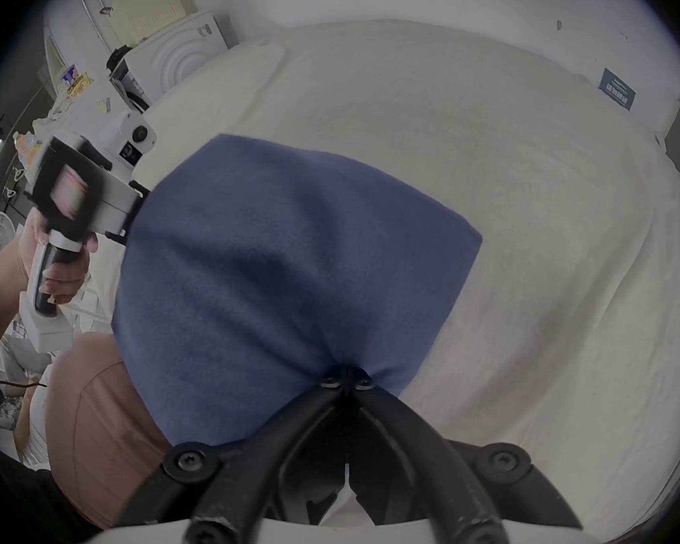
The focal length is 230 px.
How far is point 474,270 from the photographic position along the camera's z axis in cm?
11.3

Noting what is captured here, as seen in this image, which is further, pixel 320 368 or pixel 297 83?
pixel 297 83

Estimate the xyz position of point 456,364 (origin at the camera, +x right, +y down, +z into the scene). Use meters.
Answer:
(0.059, 0.048, 0.099)

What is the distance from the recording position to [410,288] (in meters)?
0.109

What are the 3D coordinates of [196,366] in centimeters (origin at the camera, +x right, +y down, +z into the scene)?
(-8.6, 5.6, 11.0)

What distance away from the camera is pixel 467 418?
8.8cm

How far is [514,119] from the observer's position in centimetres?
14.7

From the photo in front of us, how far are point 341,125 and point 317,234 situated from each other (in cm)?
12.3

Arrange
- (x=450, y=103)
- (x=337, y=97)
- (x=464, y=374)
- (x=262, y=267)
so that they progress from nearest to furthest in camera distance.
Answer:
(x=464, y=374), (x=262, y=267), (x=450, y=103), (x=337, y=97)

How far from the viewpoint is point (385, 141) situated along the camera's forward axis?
158 millimetres

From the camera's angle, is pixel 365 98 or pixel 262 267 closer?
pixel 262 267

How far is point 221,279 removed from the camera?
12.3 centimetres

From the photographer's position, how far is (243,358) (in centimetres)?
10.9

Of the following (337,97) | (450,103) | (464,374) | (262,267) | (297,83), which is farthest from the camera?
(297,83)

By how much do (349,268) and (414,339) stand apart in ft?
0.158

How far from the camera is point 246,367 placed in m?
0.107

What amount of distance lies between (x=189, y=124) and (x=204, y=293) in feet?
1.123

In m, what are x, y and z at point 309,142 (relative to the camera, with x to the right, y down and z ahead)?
(-0.027, -0.110, 0.172)

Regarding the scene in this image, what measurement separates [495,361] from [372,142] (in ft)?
0.568

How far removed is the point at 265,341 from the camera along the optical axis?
11.1 cm

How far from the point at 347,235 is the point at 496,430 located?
0.442 feet

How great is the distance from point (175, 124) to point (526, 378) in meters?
0.581

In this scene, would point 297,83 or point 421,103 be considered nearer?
point 421,103
